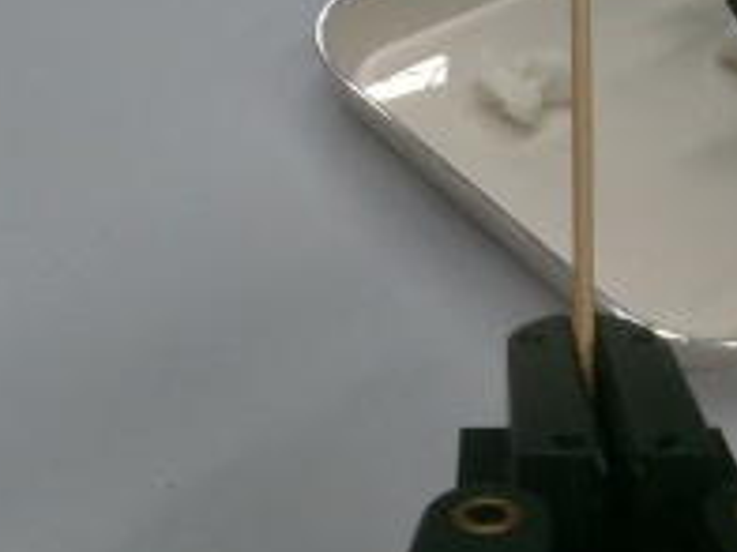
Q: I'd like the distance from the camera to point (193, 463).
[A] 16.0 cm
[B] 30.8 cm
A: [A] 16.0 cm
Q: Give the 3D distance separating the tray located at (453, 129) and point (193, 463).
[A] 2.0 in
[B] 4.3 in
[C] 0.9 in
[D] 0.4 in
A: [B] 4.3 in
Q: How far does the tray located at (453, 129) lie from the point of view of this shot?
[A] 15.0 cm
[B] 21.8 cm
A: [B] 21.8 cm
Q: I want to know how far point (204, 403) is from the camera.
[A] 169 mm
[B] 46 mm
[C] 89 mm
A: [A] 169 mm
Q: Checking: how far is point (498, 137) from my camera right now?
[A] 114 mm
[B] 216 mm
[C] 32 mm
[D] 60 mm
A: [B] 216 mm
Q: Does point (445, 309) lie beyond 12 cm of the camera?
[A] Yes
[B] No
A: [A] Yes
